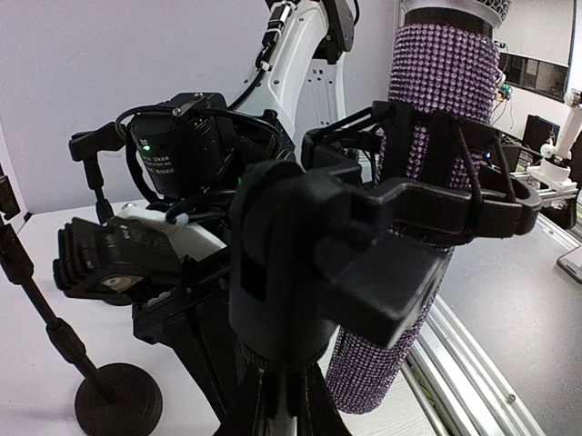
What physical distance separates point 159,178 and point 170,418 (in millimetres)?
264

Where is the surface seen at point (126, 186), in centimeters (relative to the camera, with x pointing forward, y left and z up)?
(71.7, 39.3, 6.6)

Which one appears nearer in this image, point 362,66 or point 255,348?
point 255,348

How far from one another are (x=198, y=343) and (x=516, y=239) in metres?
0.681

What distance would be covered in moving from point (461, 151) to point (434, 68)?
0.030m

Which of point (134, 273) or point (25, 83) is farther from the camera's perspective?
point (25, 83)

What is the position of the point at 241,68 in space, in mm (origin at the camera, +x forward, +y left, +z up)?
(665, 95, 335)

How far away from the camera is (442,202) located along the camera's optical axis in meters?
0.076

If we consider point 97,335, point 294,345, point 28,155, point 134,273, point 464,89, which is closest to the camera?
point 294,345

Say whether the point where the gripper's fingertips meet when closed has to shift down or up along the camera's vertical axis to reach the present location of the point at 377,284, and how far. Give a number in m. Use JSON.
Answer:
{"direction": "up", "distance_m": 0.041}

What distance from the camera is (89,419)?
242 millimetres

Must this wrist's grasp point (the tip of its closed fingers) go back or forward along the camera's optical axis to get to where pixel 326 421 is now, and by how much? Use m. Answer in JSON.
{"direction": "back", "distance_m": 0.034}

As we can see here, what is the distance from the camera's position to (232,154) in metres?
0.220

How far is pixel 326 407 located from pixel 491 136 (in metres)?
0.093

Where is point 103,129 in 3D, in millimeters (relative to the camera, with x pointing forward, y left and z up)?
(341, 229, 106)

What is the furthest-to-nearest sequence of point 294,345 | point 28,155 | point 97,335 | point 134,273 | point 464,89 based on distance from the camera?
point 28,155
point 97,335
point 134,273
point 464,89
point 294,345

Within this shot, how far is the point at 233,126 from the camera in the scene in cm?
22.4

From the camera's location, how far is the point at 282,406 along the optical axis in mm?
75

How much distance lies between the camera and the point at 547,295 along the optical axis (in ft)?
1.288

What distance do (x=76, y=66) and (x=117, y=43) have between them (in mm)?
113

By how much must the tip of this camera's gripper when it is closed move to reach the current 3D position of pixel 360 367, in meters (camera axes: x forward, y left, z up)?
(0.033, -0.036, -0.017)

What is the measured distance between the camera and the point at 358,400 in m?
0.133

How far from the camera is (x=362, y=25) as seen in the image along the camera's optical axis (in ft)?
2.213

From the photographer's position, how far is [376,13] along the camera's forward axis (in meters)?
0.661

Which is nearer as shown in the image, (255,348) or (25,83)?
(255,348)

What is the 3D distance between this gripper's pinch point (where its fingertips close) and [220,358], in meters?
0.059
